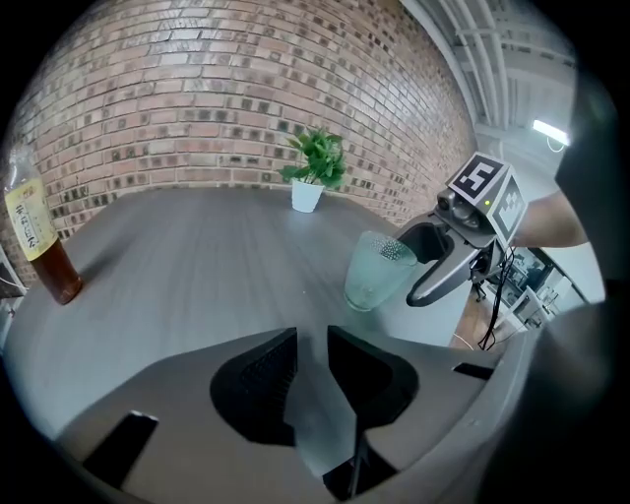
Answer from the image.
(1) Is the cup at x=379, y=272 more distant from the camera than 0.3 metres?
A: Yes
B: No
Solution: B
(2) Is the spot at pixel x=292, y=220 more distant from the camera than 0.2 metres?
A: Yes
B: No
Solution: A
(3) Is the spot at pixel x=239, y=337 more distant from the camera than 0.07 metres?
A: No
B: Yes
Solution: B
